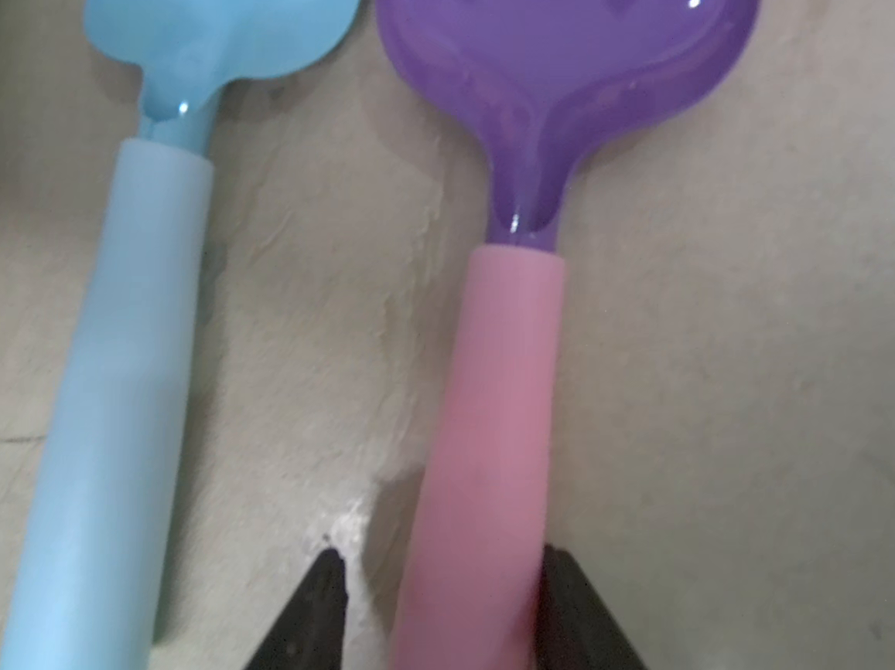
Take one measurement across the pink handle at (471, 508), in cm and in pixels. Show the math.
Actual size ≈ 2.1 cm
Opposite edges: (418, 501), (545, 519)
Size in pixels = √((545 − 418)² + (519 − 501)²) = 128 px
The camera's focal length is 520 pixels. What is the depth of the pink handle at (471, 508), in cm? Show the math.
Distance from the camera = focal length × actual size ÷ size in pixels = 520 × 2.1 ÷ 128 = 8.5 cm
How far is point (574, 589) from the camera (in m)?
0.08
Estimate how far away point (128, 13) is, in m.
0.12
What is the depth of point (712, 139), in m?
0.10
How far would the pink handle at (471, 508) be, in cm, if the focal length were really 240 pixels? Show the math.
Distance from the camera = focal length × actual size ÷ size in pixels = 240 × 2.1 ÷ 128 = 3.9 cm
